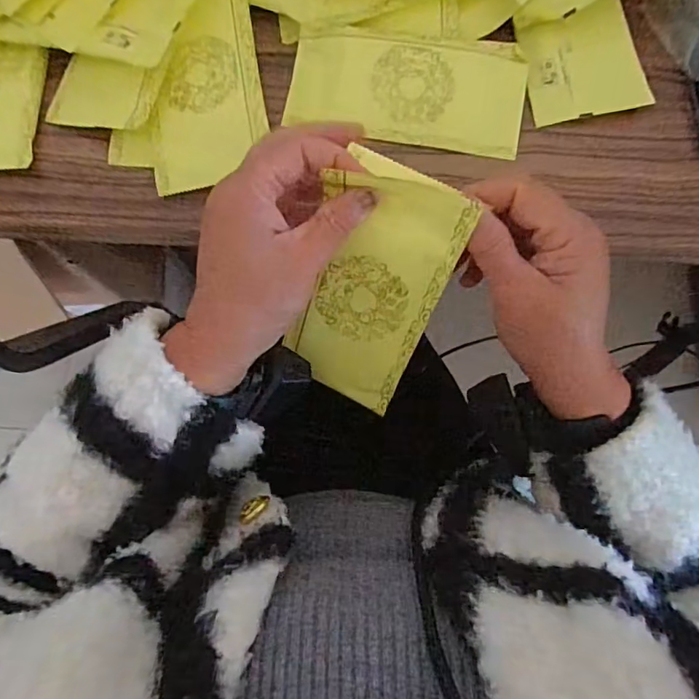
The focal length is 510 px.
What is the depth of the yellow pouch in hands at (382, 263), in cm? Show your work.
Edges: (415, 169), (313, 378)
Real size: about 14.2 cm
Size in the image = sqrt((415 - 313)^2 + (378 - 169)^2) = 233 px
Depth = focal length * real size / size in the image = 510 * 14.2 / 233 = 31.1 cm
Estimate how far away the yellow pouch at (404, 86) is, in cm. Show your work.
Edges: (293, 70), (523, 104)
Real size: about 17.1 cm
Size in the image = sqrt((523 - 293)^2 + (104 - 70)^2) = 232 px
Depth = focal length * real size / size in the image = 510 * 17.1 / 232 = 37.6 cm
